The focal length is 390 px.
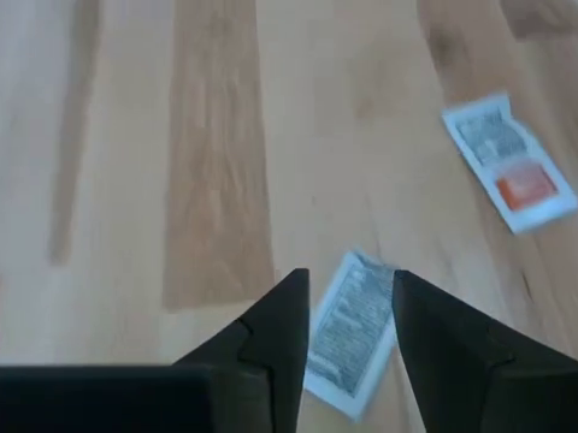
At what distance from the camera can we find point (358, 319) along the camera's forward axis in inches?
5.84

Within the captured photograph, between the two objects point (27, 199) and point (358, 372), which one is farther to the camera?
point (27, 199)

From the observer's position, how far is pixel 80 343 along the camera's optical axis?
16.0 cm

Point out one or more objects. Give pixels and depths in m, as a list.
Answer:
- orange-patch packet (513, 162): 0.164 m

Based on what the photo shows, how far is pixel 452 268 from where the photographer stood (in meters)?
0.151

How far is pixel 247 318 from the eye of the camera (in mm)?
76

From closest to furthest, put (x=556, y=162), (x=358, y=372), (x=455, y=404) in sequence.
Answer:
(x=455, y=404) < (x=358, y=372) < (x=556, y=162)

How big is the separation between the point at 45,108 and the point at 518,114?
236 mm

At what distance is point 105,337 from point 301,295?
10.7 centimetres

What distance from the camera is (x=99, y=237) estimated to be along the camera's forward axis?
0.177m

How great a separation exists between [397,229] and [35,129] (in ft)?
0.611

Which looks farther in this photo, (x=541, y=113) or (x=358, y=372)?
(x=541, y=113)

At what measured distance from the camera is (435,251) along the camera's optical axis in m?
0.155

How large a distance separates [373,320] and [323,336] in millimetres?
20

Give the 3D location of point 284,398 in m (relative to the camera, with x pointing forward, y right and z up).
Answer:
(0.070, -0.001, -0.033)

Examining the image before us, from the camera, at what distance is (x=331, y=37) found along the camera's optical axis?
0.680 ft

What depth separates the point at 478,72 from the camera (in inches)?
7.34

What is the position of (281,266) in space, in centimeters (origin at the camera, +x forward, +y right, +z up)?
(16.1, -0.3, -2.0)
